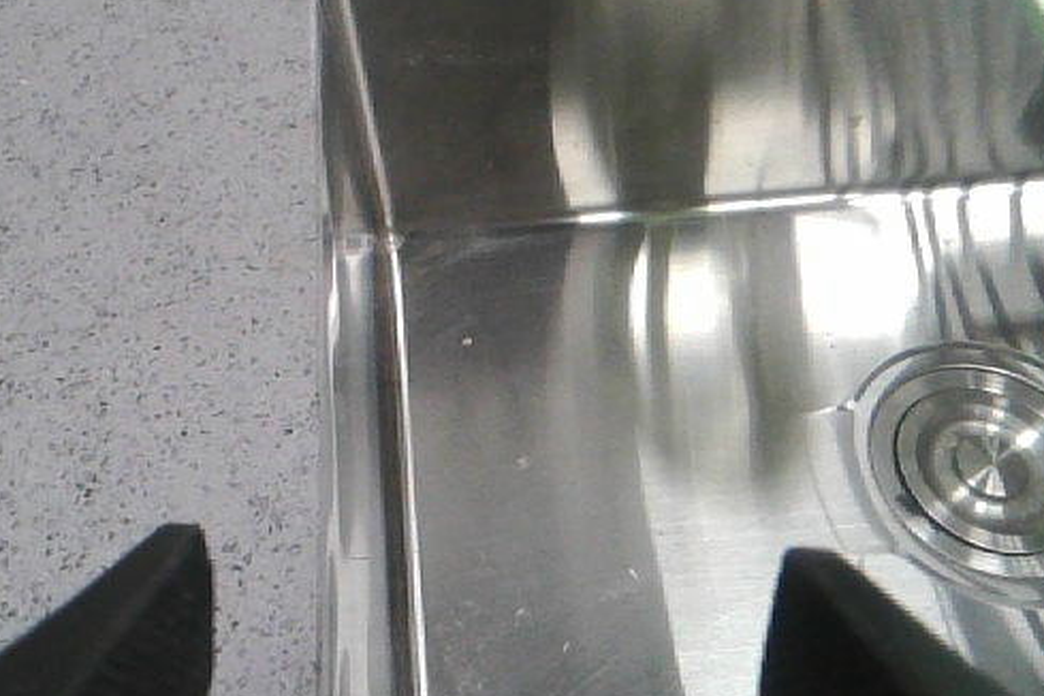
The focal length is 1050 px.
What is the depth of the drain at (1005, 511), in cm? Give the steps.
Actual size ≈ 12.5 cm
Edges: (964, 346), (1028, 601)
Size in pixels = √((1028 - 964)² + (601 - 346)²) = 263 px
Depth = focal length × actual size / size in pixels = 1050 × 12.5 / 263 = 49.9 cm
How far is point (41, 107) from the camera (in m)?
0.36
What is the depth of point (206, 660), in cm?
11.3
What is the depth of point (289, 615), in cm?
26.6
